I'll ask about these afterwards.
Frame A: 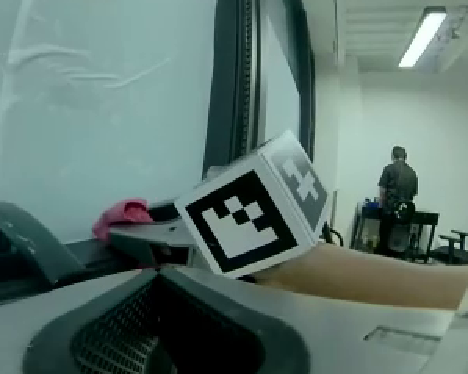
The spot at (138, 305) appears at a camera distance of 0.089 m.
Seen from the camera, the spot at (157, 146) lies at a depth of 0.341 m.
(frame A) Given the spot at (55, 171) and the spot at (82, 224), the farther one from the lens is the spot at (82, 224).
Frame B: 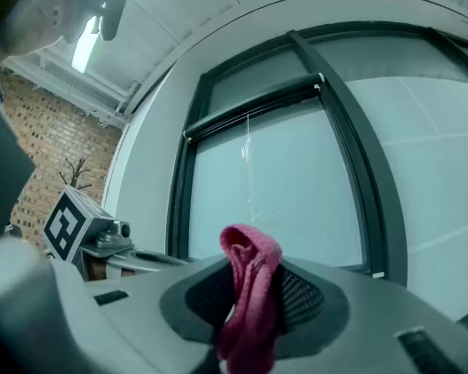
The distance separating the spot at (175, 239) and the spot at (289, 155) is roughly 0.695 m.
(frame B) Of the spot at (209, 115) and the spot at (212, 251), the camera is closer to the spot at (212, 251).
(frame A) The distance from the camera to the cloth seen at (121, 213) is 0.211 m.
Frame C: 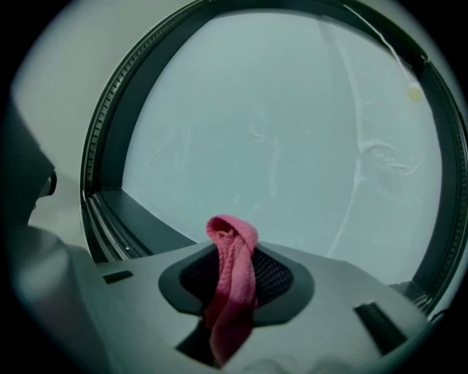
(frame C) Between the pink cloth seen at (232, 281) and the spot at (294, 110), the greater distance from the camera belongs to the spot at (294, 110).
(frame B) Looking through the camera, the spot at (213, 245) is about 0.616 m away.
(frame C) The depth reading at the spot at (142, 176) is 0.171 m.
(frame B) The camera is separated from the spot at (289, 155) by 0.514 m.
